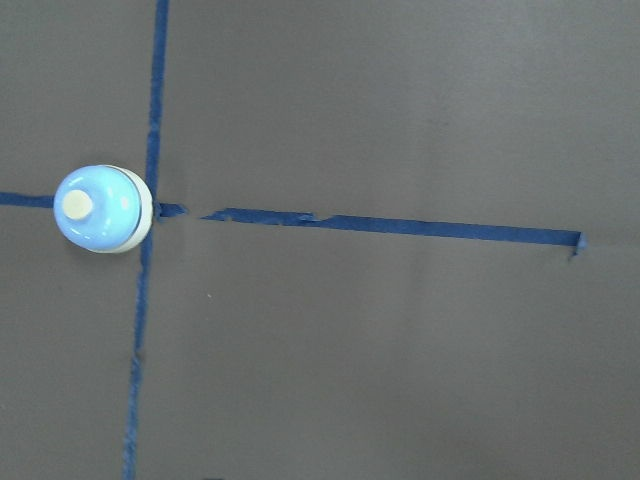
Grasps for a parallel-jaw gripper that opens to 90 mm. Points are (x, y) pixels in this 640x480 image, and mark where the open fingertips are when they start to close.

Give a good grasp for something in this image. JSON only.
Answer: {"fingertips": [[101, 265], [117, 153]]}

